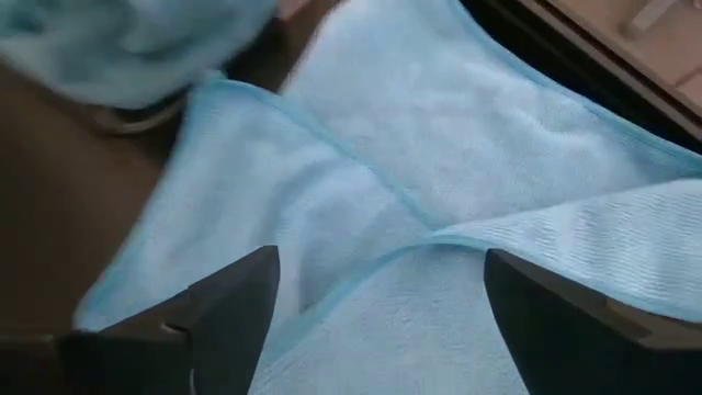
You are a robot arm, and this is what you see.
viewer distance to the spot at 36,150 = 15.7 cm
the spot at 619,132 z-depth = 18.3 cm
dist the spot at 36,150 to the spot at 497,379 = 22.2 cm
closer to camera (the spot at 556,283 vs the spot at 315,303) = the spot at 556,283
